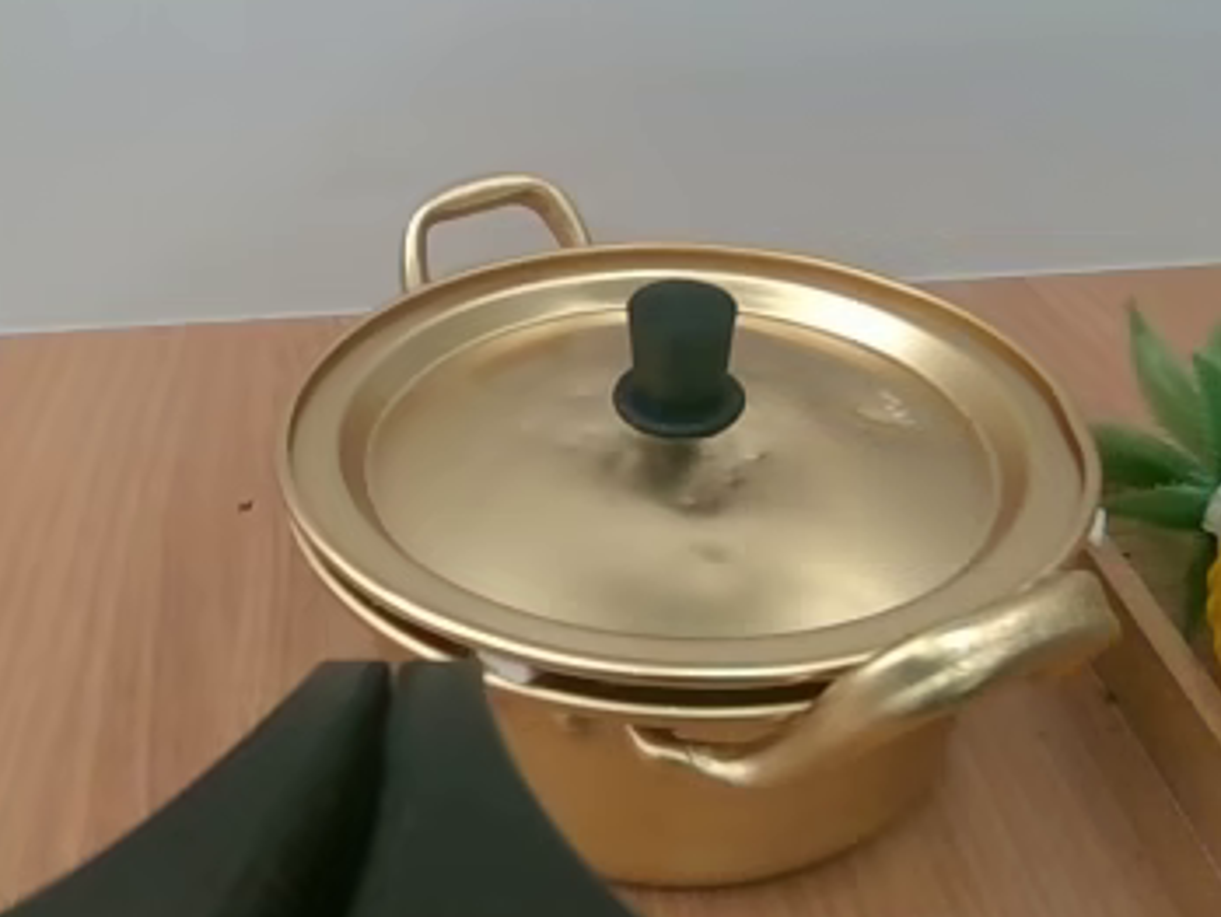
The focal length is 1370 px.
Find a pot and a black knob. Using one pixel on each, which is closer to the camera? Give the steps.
Pot: at (736, 789), depth: about 22.7 cm
Black knob: at (683, 362), depth: about 27.3 cm
Comparison: 22.7 < 27.3
Answer: pot
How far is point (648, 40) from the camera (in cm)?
45.1
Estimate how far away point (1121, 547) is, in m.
0.328
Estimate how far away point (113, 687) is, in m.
0.327
